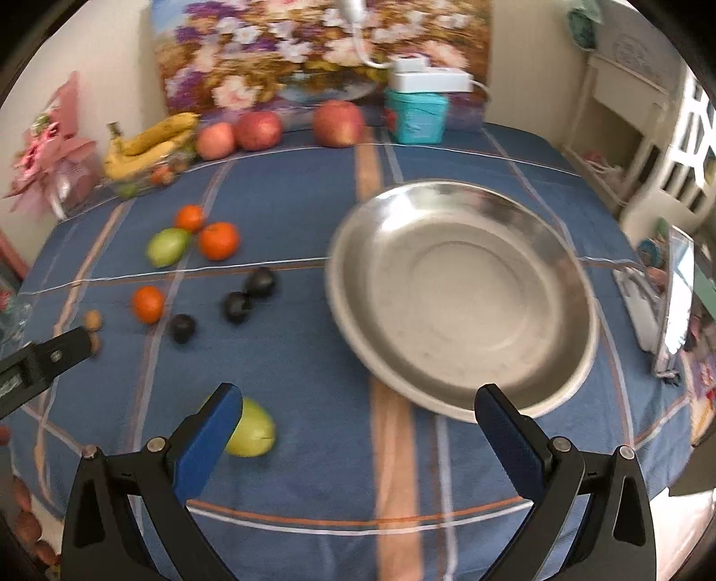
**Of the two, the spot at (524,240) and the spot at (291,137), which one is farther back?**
the spot at (291,137)

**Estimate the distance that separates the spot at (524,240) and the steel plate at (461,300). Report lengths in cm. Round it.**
11 cm

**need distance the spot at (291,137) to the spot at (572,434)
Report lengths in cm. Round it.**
53 cm

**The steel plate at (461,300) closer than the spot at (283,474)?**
nope

